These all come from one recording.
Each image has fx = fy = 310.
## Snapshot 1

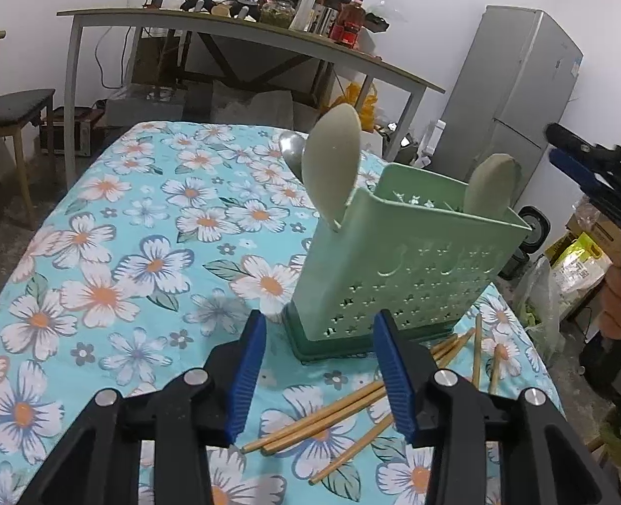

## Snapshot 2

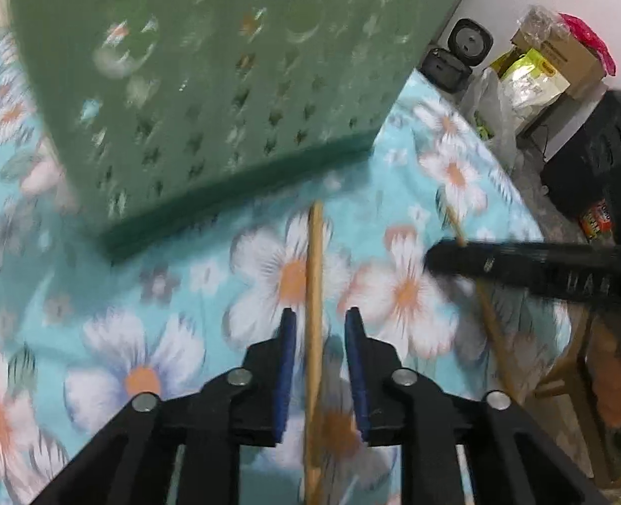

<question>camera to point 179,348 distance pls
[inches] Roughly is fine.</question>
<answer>Roughly 5 in.</answer>
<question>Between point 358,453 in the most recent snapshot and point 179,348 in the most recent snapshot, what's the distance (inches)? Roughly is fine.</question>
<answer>Roughly 4 in.</answer>
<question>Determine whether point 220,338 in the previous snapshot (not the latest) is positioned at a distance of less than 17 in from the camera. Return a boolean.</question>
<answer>True</answer>
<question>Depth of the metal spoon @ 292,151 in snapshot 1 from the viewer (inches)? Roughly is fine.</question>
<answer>Roughly 7 in.</answer>
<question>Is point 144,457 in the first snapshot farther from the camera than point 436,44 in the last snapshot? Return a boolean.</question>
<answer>False</answer>
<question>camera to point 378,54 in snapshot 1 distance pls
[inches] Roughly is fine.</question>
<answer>Roughly 70 in.</answer>
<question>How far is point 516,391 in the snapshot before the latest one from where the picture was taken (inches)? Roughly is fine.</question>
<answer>Roughly 10 in.</answer>
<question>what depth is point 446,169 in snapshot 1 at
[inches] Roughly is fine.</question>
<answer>Roughly 78 in.</answer>
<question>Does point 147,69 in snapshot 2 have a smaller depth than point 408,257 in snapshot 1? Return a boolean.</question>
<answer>True</answer>
